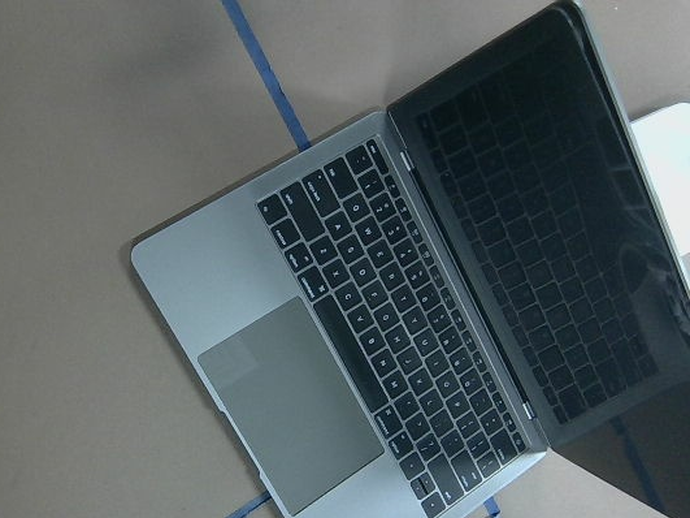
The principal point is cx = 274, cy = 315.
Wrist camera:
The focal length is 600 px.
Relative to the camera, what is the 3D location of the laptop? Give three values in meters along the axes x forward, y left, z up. [0.461, -0.126, 0.013]
